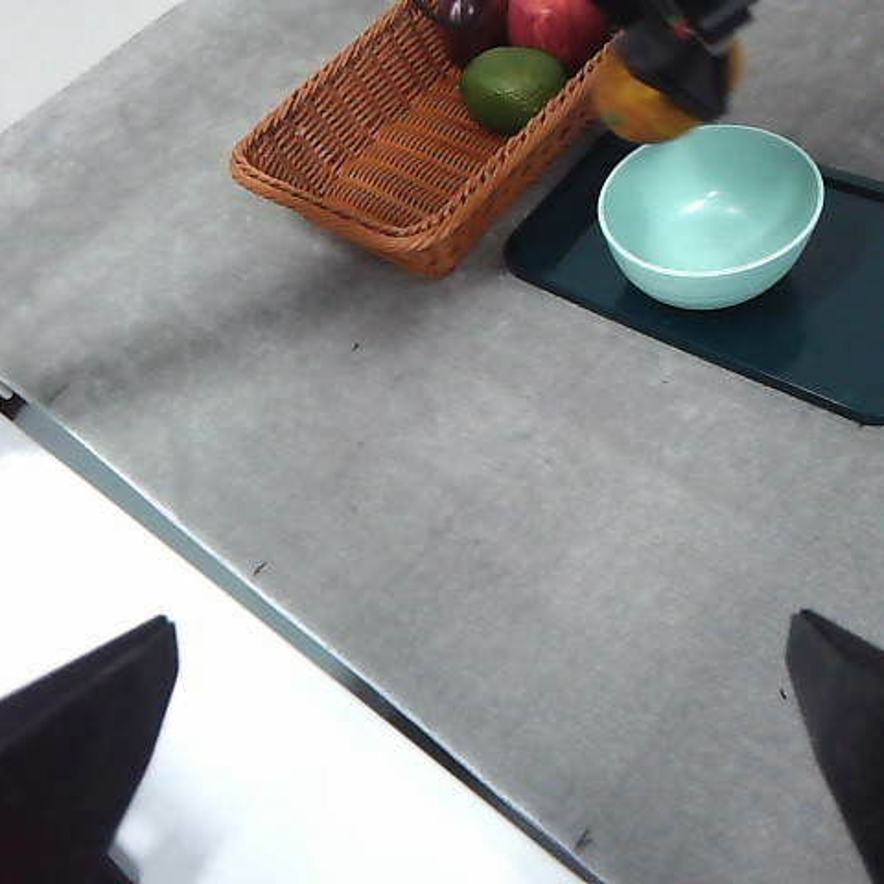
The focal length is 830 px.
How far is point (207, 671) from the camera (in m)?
0.43
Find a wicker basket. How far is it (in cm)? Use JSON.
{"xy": [376, 151], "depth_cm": 61.9}
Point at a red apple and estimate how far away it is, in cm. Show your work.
Location: (571, 28)
Endpoints: (509, 35), (606, 35)
Size in pixels = 606 - 509 = 97 px
Actual size ~ 6.8 cm
Depth = focal length * actual size / size in pixels = 830 * 6.8 / 97 = 58.2 cm
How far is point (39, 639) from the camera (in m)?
0.46
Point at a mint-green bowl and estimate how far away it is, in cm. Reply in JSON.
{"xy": [711, 210], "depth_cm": 51.2}
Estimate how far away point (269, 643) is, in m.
0.43
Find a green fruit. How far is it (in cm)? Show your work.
Location: (511, 81)
Endpoints: (473, 118), (541, 50)
Size in pixels = sqrt((541 - 473)**2 + (118 - 50)**2) = 96 px
Actual size ~ 6.2 cm
Depth = focal length * actual size / size in pixels = 830 * 6.2 / 96 = 53.6 cm
